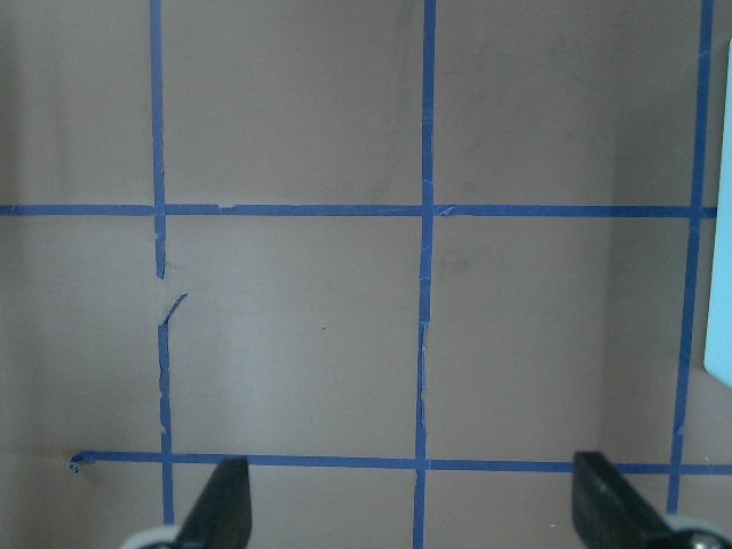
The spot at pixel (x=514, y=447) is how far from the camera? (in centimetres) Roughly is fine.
Approx. 50 cm.
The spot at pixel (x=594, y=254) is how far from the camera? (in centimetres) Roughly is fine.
Approx. 48 cm.
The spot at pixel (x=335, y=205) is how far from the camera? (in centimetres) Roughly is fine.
Approx. 49 cm.
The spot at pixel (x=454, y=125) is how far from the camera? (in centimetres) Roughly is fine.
Approx. 47 cm.
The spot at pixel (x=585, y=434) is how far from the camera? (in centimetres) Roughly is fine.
Approx. 50 cm.
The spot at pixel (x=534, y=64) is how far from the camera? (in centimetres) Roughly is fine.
Approx. 46 cm.
